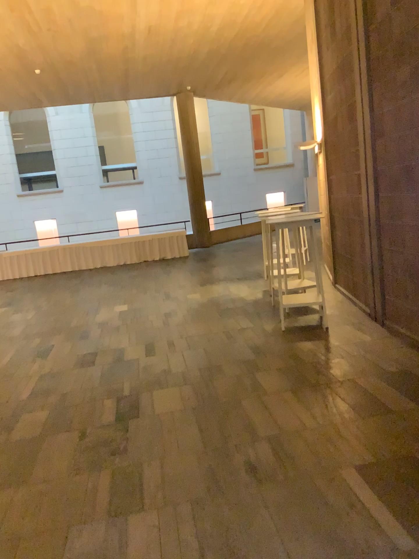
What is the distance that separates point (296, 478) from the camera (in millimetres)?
2412

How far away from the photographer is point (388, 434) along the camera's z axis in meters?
2.71

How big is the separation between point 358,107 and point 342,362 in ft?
8.53

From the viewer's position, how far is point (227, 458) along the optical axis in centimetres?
267

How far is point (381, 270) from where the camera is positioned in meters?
4.68

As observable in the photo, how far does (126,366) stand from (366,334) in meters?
2.36

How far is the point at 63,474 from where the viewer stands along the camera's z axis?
8.93 ft

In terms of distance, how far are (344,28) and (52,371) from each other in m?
4.50

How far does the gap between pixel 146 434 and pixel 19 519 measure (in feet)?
3.02

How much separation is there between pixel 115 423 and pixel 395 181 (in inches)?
123

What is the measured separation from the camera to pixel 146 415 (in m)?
3.36

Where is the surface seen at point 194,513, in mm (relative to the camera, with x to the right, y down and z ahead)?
(-69, 1154, 2236)

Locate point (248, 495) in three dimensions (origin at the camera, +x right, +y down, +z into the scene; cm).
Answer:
(20, 111, 232)

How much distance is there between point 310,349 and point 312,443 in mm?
1648

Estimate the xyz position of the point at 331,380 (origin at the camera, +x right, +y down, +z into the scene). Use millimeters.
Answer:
(953, 824, 3590)

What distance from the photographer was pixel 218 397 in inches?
139

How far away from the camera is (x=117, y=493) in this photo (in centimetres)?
246

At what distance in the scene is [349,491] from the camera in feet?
7.40
